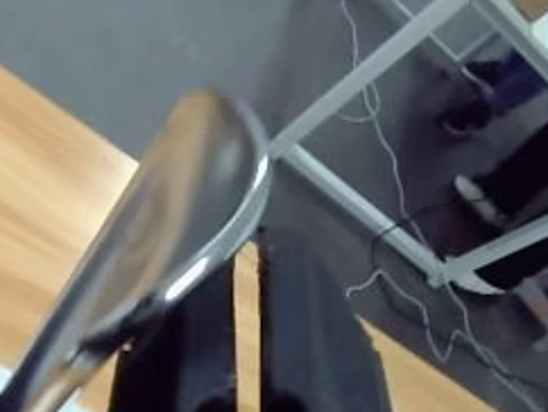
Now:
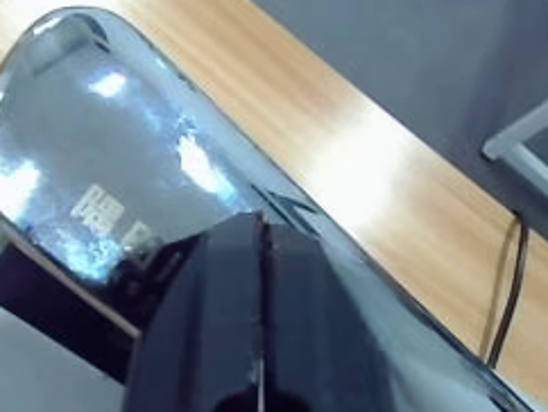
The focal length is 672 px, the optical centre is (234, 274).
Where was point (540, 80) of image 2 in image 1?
[315, 83]
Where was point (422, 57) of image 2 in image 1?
[202, 63]
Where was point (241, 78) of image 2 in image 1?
out of view
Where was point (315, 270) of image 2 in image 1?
on the gripper
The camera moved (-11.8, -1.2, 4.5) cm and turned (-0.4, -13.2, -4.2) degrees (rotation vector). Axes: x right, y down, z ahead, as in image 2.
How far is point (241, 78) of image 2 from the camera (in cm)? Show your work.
In image 1: out of view, so can't triangulate
Estimated depth ≈ 46.1 cm
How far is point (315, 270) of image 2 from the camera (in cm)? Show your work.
In image 1: it moves with the camera, so can't triangulate
Estimated depth ≈ 9.4 cm
